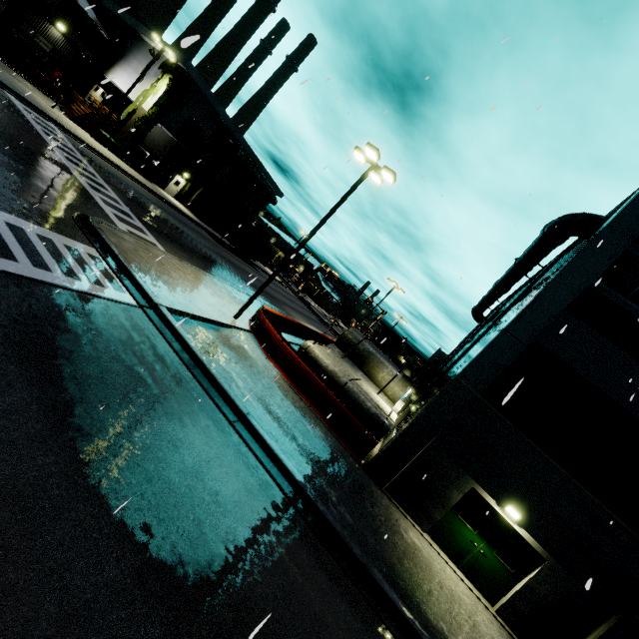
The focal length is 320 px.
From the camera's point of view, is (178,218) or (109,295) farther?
(178,218)

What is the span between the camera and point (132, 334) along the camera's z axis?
8.10m

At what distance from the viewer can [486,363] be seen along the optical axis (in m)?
11.9

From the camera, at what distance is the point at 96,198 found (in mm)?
15234

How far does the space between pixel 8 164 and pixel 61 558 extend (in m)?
13.2

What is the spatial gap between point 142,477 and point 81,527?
1.17m

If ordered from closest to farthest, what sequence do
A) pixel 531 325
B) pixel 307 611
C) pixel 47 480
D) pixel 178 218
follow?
pixel 47 480 → pixel 307 611 → pixel 531 325 → pixel 178 218

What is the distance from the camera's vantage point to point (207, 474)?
615 centimetres

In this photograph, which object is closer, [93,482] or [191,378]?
[93,482]

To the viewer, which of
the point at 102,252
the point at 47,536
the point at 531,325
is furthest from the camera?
the point at 531,325

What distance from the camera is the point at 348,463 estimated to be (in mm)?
11914

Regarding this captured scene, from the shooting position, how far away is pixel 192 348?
933cm

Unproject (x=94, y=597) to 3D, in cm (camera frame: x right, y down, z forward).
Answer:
(-243, 300, 344)

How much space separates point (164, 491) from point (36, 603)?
2072 millimetres

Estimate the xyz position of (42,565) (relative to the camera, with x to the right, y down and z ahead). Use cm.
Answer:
(-289, 257, 333)

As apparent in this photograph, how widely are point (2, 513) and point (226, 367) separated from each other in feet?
25.9

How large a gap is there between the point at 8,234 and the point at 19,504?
275 inches

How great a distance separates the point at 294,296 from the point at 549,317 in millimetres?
50144

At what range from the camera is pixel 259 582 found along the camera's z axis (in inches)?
201

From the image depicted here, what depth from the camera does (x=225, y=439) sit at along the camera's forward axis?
7.49 metres

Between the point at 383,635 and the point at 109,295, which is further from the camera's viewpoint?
the point at 109,295

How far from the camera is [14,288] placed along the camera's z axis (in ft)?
20.6

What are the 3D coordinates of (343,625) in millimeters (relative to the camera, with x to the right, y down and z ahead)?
(437, 5466, 5707)
